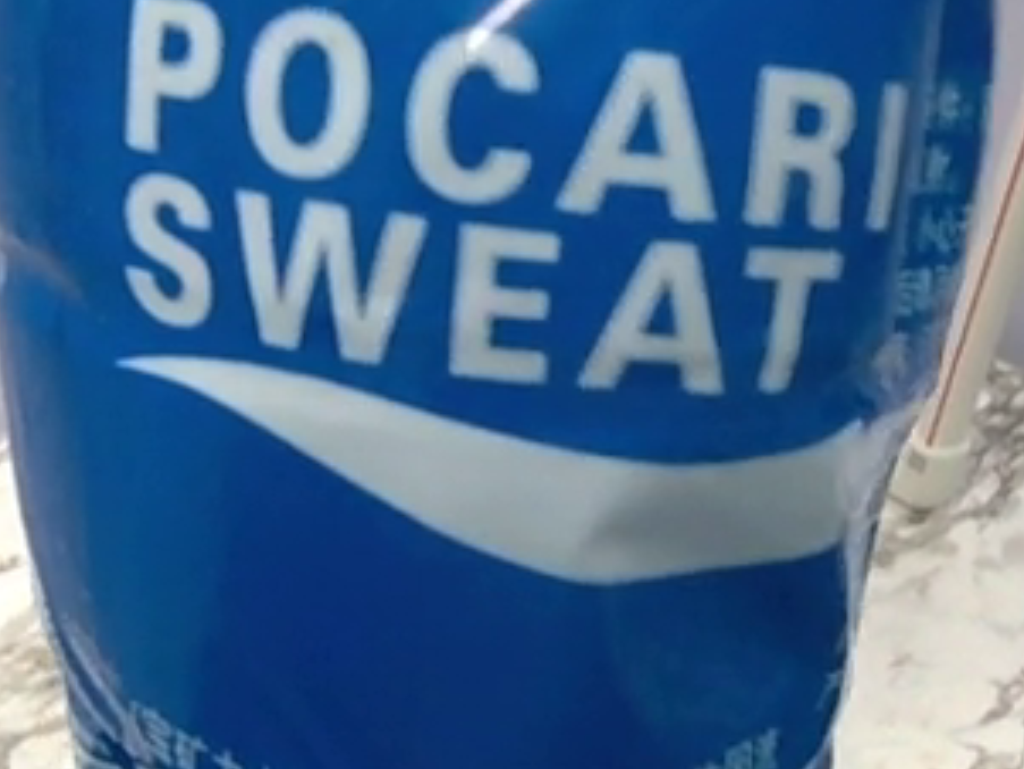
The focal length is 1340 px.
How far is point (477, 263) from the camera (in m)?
0.062
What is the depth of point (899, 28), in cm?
6.4
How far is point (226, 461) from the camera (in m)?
0.068
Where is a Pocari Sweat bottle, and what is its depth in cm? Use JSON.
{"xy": [450, 107], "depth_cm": 5.9}
